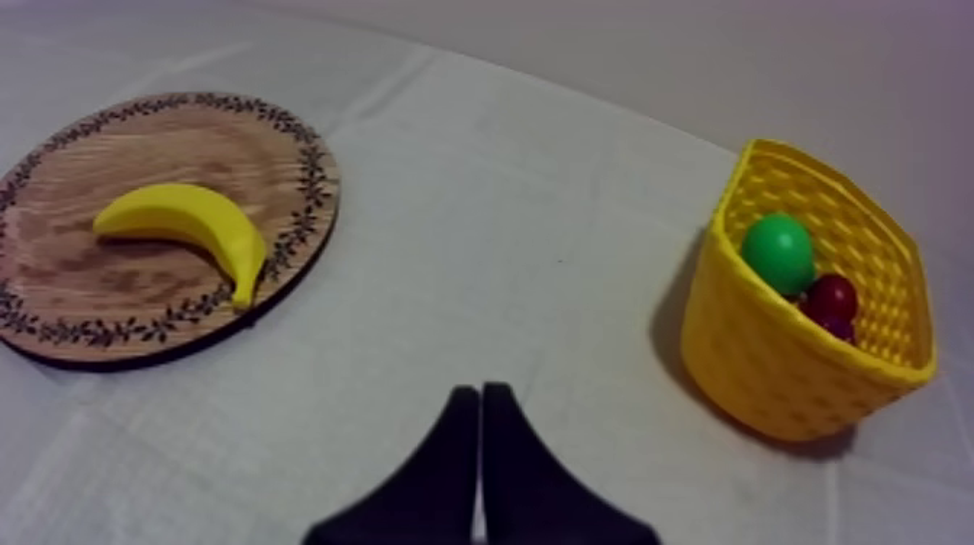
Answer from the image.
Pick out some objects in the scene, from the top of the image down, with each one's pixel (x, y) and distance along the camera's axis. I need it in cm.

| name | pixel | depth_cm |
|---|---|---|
| yellow banana | [205, 218] | 31.1 |
| green ball | [777, 247] | 39.9 |
| dark red ball | [831, 294] | 39.4 |
| round wooden board | [70, 297] | 27.7 |
| yellow basket | [750, 351] | 29.4 |

